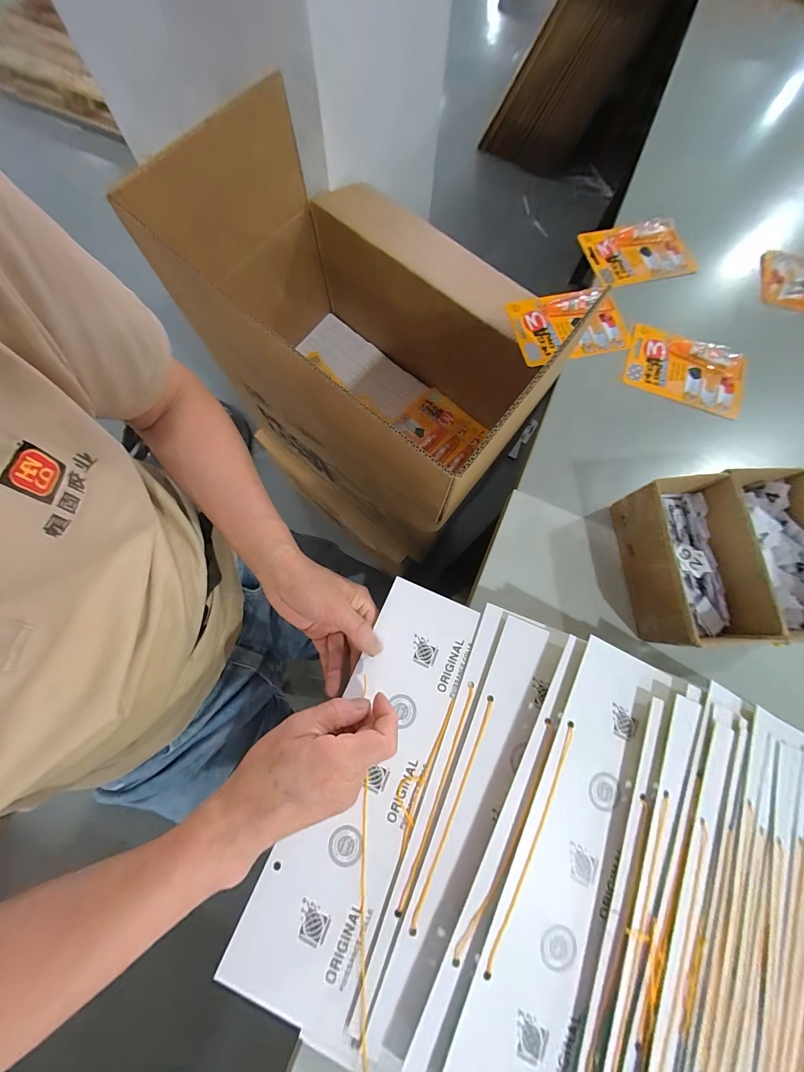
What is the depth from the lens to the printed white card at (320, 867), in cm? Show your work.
Edges: (455, 602), (279, 1017)
Actual size across the line of sight ≈ 39.1 cm
Apparent size = √((455 - 279)² + (1017 - 602)²) = 451 px
Focal length ≈ 350 px
Distance from the camera = focal length × actual size / apparent size = 350 × 39.1 / 451 = 30.3 cm
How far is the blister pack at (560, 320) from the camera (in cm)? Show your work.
Edges: (515, 336), (620, 316)
Actual size across the line of sight ≈ 14.8 cm
Apparent size = √((620 - 515)² + (336 - 316)²) = 107 px
Distance from the camera = focal length × actual size / apparent size = 350 × 14.8 / 107 = 48.4 cm
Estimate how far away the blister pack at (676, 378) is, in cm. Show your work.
Edges: (625, 357), (743, 389)
Actual size across the line of sight ≈ 16.4 cm
Apparent size = √((743 - 625)² + (389 - 357)²) = 122 px
Distance from the camera = focal length × actual size / apparent size = 350 × 16.4 / 122 = 47.0 cm
